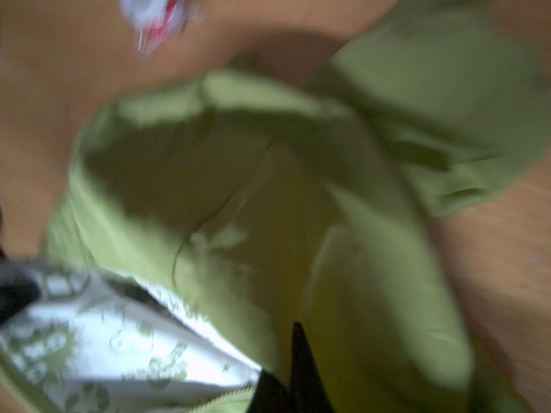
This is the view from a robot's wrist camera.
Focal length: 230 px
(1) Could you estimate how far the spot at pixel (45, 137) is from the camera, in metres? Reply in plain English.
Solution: Around 0.292 meters.
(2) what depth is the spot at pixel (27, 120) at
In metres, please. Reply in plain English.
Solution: It's 0.298 meters away.
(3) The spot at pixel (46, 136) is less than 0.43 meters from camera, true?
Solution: yes
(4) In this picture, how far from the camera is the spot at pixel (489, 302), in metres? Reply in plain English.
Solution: The depth is 0.179 meters.
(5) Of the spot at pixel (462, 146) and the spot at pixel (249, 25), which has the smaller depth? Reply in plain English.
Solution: The spot at pixel (462, 146) is nearer the lens.
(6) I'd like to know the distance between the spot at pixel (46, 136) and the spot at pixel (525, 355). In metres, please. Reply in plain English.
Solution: It comes to 0.523 meters.
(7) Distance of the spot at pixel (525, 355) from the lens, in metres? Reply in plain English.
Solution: I'd estimate 0.174 meters.
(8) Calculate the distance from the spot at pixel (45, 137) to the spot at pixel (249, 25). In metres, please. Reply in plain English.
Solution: Looks like 0.276 meters.
